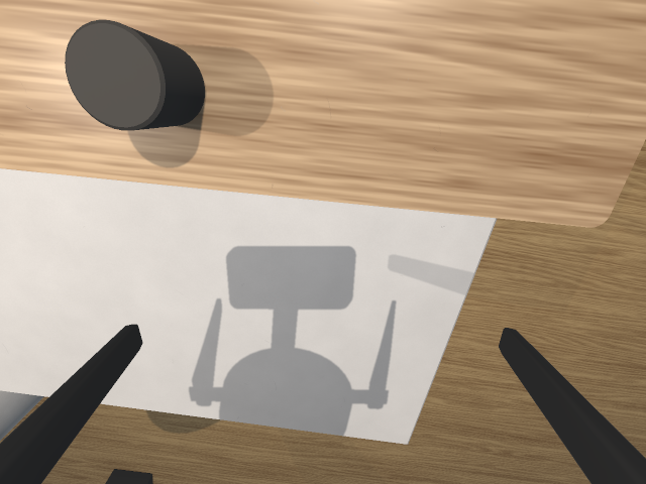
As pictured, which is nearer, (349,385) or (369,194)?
(369,194)

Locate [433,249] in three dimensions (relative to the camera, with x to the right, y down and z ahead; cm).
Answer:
(6.4, 0.4, 18.5)

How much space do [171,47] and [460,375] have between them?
1.63 m

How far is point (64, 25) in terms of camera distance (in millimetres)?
146

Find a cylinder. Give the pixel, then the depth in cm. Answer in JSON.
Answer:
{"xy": [132, 78], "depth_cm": 11.5}

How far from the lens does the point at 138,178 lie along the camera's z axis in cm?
17.2

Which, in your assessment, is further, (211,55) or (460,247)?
(460,247)

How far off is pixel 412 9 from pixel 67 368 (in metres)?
0.31

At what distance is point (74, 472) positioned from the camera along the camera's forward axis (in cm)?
176.7

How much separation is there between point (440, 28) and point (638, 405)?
2.14 metres

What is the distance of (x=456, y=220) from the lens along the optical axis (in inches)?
7.00

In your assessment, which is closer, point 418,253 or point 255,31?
point 255,31

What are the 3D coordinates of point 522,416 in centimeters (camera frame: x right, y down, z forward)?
(96.2, 84.5, 153.1)

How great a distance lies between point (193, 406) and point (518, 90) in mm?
287

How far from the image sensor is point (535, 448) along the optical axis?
63.51 inches

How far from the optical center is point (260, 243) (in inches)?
7.31

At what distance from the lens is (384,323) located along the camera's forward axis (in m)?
0.21

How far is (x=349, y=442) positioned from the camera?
1.62 metres
